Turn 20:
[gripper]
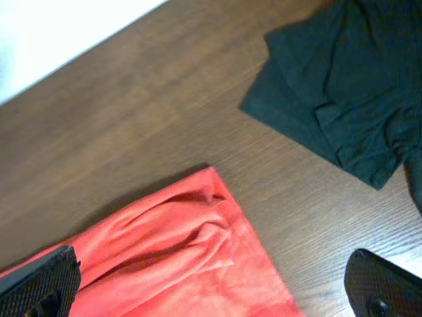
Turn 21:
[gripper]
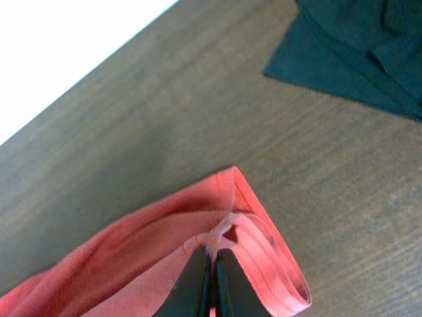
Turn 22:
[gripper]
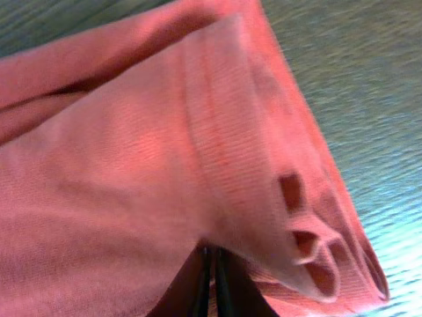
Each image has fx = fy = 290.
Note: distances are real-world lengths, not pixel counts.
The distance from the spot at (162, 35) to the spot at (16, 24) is 6.5 centimeters.
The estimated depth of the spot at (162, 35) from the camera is 9.3 centimeters.
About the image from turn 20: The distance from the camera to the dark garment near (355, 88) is 34.5 centimeters.
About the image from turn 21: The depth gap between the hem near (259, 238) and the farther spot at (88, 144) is 12.9 centimeters.
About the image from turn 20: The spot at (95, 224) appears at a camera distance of 35.7 centimeters.
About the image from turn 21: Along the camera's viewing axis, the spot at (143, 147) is 30.4 centimeters out.
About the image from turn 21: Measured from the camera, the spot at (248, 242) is 20.8 centimeters away.
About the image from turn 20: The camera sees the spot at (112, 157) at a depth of 37.8 centimeters.
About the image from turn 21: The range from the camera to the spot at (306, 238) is 21.2 centimeters.
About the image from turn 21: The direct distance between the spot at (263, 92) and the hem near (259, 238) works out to 13.5 centimeters.
